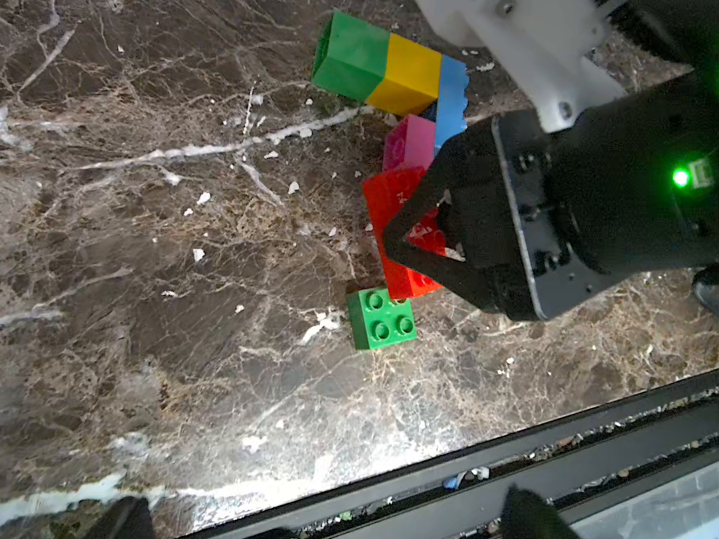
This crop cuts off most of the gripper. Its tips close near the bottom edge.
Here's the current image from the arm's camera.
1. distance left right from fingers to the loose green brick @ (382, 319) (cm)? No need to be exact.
Right: 4 cm.
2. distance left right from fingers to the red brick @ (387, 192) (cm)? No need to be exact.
Right: 4 cm.
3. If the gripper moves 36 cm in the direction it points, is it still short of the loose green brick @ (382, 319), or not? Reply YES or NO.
NO.
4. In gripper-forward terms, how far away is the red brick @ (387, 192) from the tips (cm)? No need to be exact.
~17 cm.
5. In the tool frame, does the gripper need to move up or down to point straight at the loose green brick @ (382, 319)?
Down.
